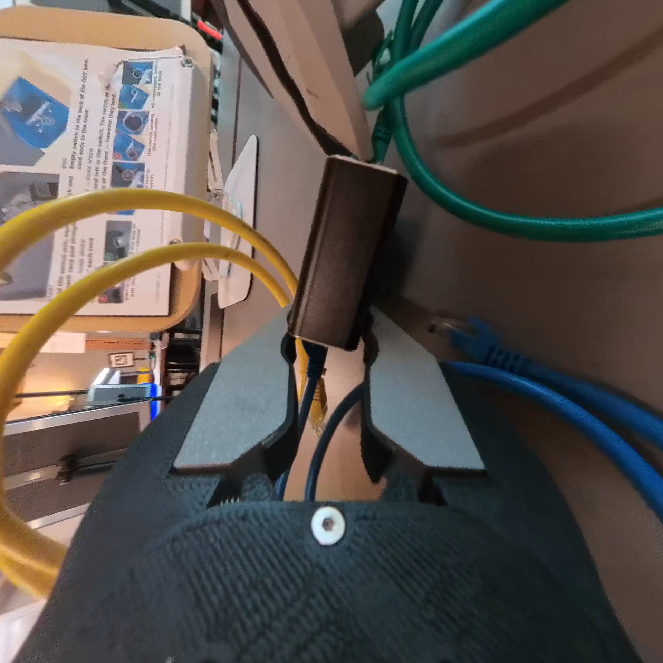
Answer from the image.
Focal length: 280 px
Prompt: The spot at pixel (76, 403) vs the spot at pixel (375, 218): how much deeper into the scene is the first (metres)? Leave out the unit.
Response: 3.807

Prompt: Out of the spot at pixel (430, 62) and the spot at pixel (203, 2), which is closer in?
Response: spot at pixel (430, 62)

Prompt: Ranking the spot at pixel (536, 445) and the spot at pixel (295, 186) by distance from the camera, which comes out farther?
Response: spot at pixel (295, 186)

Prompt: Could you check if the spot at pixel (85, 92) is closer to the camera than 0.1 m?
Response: No.

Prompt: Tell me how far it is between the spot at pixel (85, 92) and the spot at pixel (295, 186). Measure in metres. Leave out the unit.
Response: 0.241

